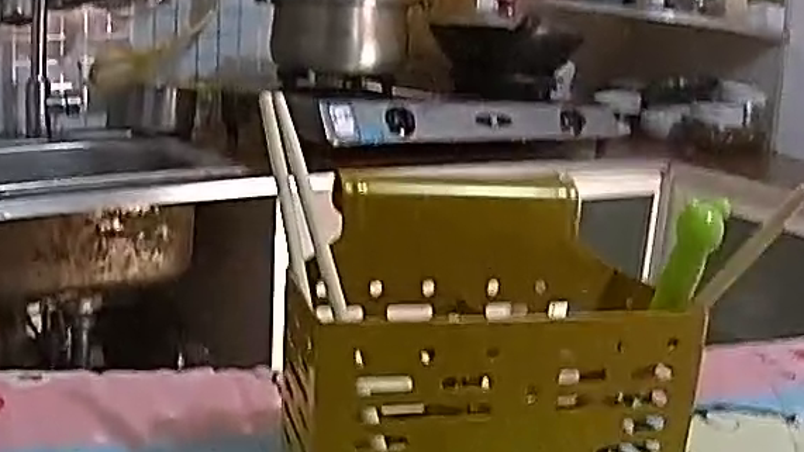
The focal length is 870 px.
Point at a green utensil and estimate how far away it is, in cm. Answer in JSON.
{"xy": [693, 248], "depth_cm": 29.5}
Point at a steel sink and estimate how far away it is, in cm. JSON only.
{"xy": [42, 185], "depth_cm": 105.7}
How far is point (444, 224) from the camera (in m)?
0.349
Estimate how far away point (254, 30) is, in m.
1.687
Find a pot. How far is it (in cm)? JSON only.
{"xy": [338, 23], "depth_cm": 138.5}
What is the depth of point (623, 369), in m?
0.300
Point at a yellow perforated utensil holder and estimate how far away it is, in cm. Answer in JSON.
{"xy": [493, 410], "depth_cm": 29.4}
